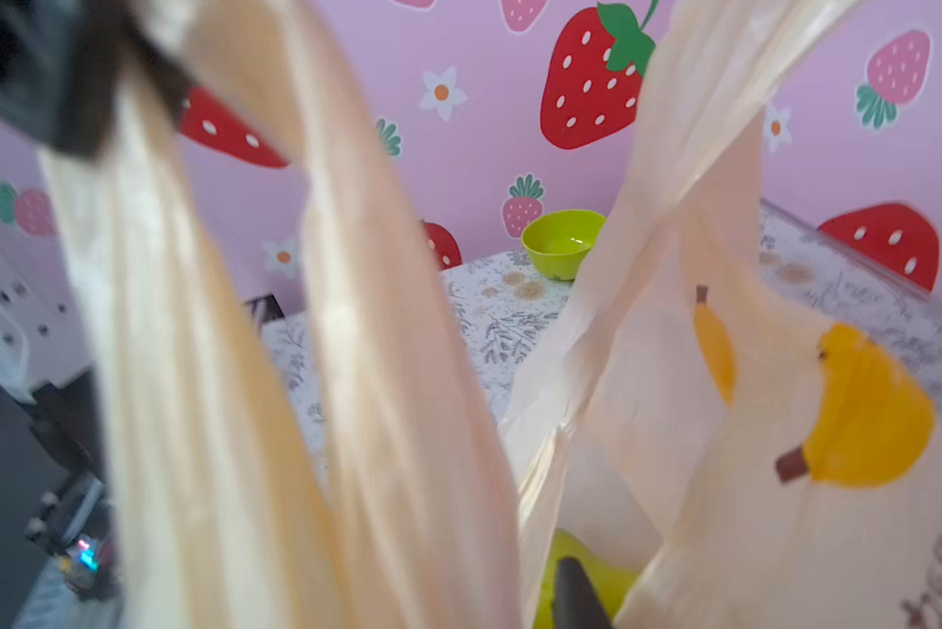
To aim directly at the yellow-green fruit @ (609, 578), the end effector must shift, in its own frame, down.
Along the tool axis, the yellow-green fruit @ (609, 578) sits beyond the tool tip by 8.6 cm.
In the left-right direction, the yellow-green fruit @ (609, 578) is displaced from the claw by 4.9 cm right.
